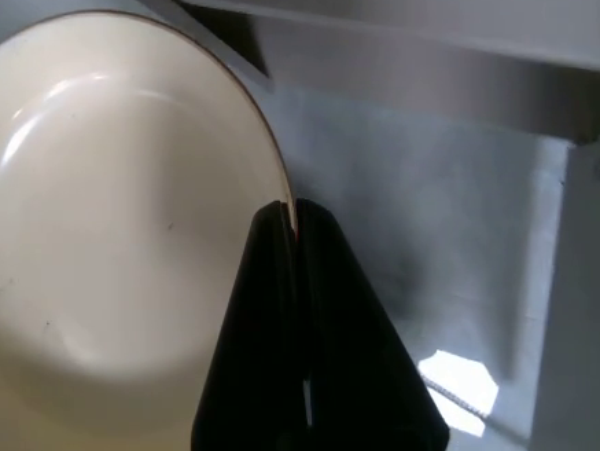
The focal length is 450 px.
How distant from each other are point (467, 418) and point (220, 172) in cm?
75.6

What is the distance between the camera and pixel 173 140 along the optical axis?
0.15m

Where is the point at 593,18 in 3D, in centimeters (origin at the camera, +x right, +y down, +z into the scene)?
(15.6, -11.0, 25.4)

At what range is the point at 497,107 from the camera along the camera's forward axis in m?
0.51

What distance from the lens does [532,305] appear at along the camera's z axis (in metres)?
0.71

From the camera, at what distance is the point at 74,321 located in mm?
166

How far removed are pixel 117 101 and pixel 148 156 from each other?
0.074 feet

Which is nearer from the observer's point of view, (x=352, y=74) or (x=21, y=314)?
(x=21, y=314)

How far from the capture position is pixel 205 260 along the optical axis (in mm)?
158

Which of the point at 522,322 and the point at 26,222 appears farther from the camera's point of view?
the point at 522,322

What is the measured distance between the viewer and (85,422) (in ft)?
0.50

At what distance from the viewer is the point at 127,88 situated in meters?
0.15

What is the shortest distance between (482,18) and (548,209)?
50.9cm

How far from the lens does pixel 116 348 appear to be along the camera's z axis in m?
0.16

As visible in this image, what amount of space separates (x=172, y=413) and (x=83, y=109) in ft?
0.37

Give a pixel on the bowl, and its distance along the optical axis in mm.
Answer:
(83, 241), 166 mm

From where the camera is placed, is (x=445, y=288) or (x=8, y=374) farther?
(x=445, y=288)

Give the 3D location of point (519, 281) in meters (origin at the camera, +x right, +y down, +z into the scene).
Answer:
(0.330, 0.084, 0.713)
